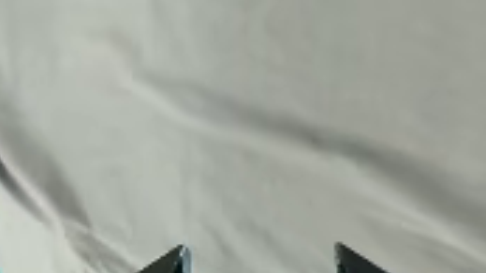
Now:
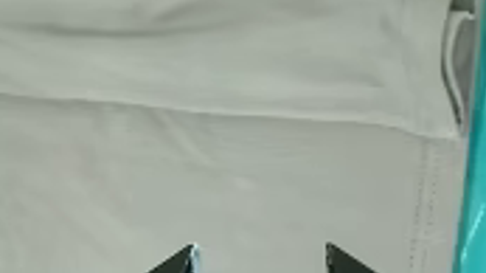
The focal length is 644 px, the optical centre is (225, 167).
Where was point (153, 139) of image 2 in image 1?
[359, 128]
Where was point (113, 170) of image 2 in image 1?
[312, 158]
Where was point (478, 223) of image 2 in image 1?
out of view
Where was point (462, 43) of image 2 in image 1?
out of view
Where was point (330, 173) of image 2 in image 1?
out of view
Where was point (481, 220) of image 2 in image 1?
out of view
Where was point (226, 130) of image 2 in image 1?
[451, 128]
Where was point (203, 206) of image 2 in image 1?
[414, 215]
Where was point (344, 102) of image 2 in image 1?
out of view
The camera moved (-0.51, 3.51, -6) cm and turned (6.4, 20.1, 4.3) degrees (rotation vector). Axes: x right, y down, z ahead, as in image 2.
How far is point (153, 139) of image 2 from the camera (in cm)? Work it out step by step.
Match in image 1: (359, 128)
Lens distortion: small
Corrected for the turn = (359, 128) rotated by (-6.4, -20.1, -4.3) degrees = (130, 199)
Parallax in y = 199 − 139 = 60 px
Pixels from centre = 199 − 167 = 32 px
Depth = (focal length × move down − pixels from centre × move ahead) / parallax = (644 × 3.51 − 32 × (-6)) / 60 = (2260.44 − (-192)) / 60 = 2452.44 / 60 = 40.9 cm
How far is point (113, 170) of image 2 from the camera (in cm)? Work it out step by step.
Match in image 1: (312, 158)
Lens distortion: small
Corrected for the turn = (312, 158) rotated by (-6.4, -20.1, -4.3) degrees = (85, 233)
Parallax in y = 233 − 170 = 63 px
Pixels from centre = 233 − 167 = 66 px
Depth = (focal length × move down − pixels from centre × move ahead) / parallax = (644 × 3.51 − 66 × (-6)) / 63 = (2260.44 − (-396)) / 63 = 2656.44 / 63 = 42.2 cm
